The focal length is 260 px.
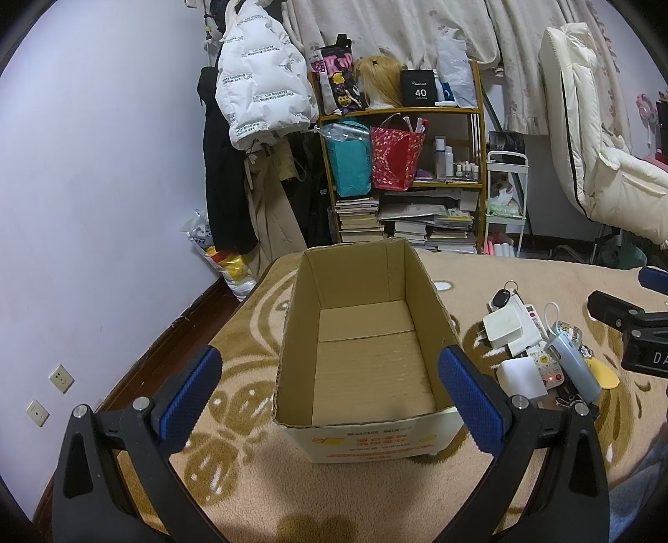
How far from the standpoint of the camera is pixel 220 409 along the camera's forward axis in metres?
0.279

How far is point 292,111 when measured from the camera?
27.11 inches

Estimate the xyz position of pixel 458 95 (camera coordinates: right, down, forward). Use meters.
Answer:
(0.503, -0.697, 0.739)

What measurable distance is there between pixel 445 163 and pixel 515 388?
40.24 inches

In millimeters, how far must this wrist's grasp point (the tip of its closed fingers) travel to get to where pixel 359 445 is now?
101

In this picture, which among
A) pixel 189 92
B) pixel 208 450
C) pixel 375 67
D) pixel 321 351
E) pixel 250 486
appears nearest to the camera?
pixel 250 486

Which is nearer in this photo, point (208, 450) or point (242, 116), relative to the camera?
point (208, 450)

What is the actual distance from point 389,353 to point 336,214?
0.889 meters

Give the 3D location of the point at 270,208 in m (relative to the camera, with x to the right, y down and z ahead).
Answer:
(-0.257, -0.275, 1.066)

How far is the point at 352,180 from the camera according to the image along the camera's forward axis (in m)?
1.002

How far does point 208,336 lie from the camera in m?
1.050

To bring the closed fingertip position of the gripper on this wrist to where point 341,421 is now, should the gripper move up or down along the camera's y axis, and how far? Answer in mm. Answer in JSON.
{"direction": "down", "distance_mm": 123}

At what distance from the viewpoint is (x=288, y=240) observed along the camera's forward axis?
1.143m

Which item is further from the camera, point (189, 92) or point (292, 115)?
point (189, 92)

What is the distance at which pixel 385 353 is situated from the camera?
30.9cm

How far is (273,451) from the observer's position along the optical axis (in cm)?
22.2

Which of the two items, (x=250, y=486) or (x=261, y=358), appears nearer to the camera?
(x=250, y=486)

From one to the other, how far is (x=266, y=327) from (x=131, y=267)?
2.568 feet

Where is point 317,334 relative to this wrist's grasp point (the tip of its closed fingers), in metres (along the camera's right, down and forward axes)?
(-0.018, 0.050, 0.215)

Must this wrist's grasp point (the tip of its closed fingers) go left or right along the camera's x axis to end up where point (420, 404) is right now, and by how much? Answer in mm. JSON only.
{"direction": "right", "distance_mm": 97}

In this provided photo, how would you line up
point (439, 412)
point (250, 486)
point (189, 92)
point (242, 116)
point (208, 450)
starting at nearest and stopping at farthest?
point (439, 412) → point (250, 486) → point (208, 450) → point (242, 116) → point (189, 92)

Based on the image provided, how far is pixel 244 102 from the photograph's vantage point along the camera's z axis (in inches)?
25.11

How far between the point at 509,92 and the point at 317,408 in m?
1.366

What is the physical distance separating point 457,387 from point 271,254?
1.140 metres

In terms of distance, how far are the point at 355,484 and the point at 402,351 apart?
6.82 inches

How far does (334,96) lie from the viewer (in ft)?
2.803

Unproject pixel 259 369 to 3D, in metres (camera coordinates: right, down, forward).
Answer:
(-0.099, 0.137, 0.335)
